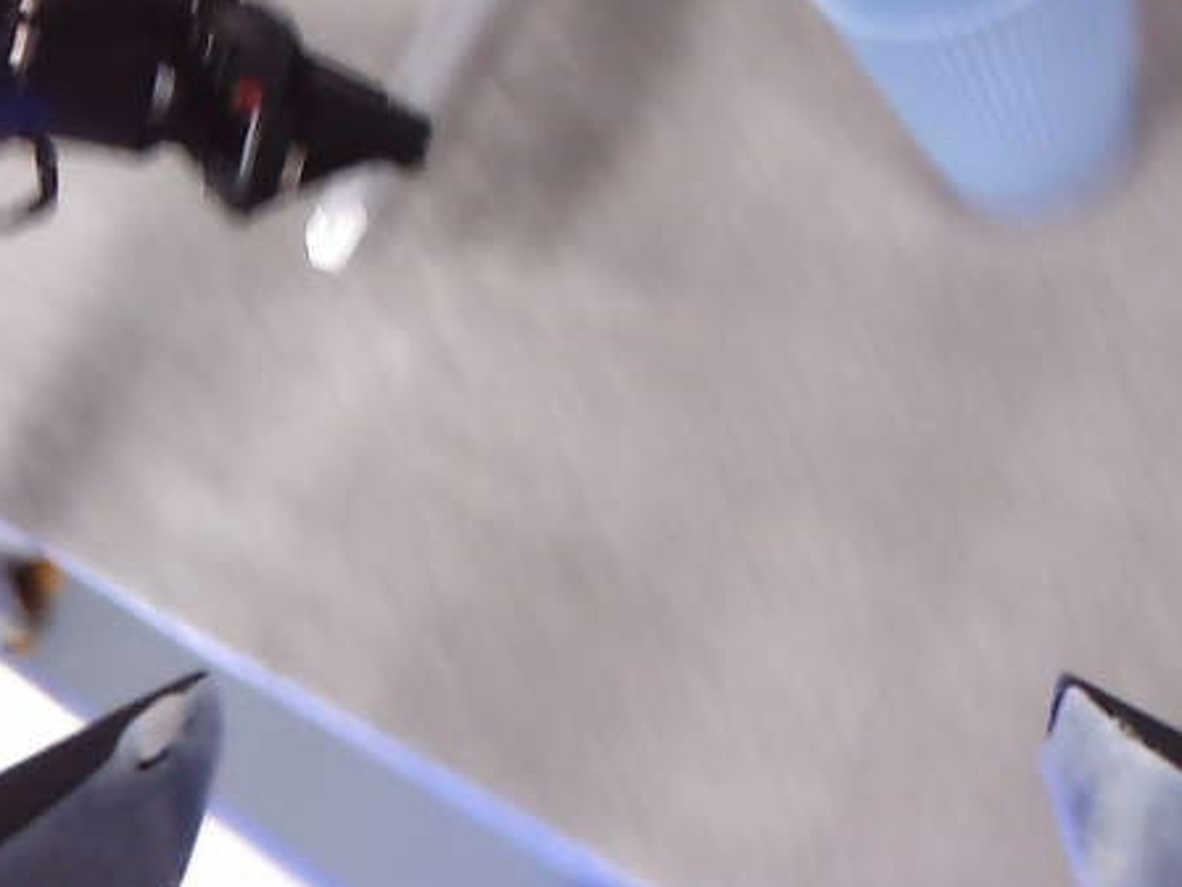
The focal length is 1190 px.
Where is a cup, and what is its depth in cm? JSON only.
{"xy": [980, 11], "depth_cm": 25.9}
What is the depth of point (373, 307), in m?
0.479
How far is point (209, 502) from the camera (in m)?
0.486
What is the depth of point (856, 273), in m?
0.379
